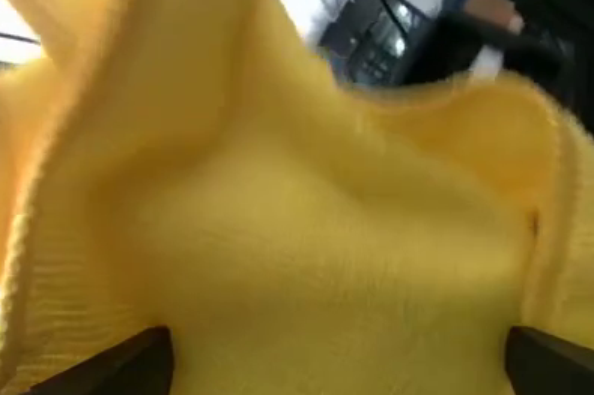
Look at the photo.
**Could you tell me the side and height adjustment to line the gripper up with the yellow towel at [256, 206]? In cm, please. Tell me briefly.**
That's 2.1 cm left and 3.1 cm up.

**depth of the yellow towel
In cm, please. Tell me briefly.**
Depth: 10.2 cm.

